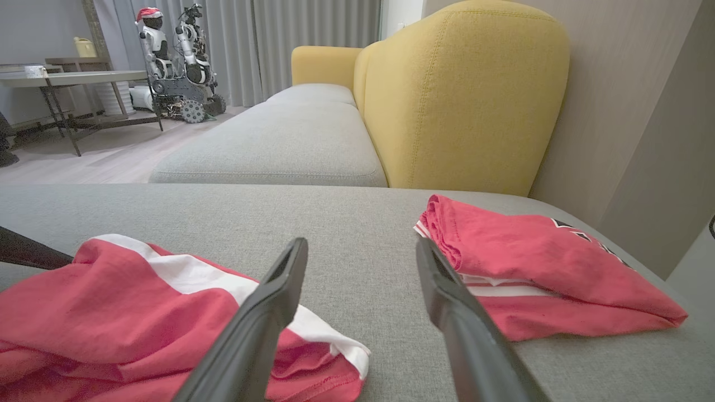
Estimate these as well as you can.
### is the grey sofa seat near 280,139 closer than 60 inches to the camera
Yes

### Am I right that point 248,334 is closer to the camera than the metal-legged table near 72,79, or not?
Yes

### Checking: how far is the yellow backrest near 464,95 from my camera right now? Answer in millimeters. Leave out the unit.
503

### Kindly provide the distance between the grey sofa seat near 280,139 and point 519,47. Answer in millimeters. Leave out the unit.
555

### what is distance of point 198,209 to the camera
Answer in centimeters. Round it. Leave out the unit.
35

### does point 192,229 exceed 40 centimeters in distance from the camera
No

